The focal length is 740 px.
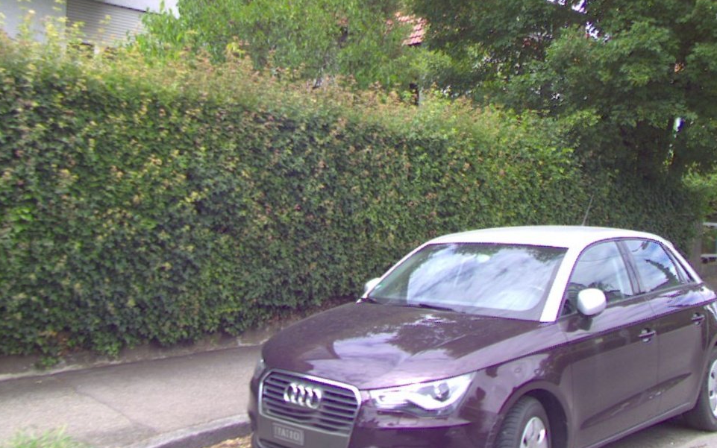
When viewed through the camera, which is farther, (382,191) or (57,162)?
(382,191)

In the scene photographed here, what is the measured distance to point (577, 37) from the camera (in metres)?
10.8

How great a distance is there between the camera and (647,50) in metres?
10.9

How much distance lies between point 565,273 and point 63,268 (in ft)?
11.9

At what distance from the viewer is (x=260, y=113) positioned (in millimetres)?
7119

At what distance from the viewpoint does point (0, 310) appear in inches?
209

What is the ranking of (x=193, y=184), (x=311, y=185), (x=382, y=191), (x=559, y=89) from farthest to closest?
(x=559, y=89) > (x=382, y=191) > (x=311, y=185) > (x=193, y=184)

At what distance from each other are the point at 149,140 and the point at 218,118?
2.62 ft

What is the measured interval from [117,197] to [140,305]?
98 cm

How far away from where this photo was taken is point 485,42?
630 inches

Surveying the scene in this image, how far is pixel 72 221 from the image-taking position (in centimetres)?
553

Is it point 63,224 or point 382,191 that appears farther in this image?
point 382,191

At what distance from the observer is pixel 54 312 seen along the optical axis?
566 centimetres

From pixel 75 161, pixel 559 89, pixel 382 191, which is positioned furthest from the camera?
pixel 559 89

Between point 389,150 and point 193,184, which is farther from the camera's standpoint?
point 389,150

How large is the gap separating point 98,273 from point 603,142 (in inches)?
328

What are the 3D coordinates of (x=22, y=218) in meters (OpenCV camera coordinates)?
(-2.53, -0.03, 5.32)

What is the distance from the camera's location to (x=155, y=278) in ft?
20.5

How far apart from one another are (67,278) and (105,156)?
987 mm

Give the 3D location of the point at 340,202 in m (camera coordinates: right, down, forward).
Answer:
(-0.20, -0.22, 7.77)

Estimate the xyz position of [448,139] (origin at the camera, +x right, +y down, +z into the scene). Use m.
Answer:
(1.07, -1.00, 9.20)

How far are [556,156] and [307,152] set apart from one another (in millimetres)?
4915

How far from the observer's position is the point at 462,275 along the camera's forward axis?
4818mm
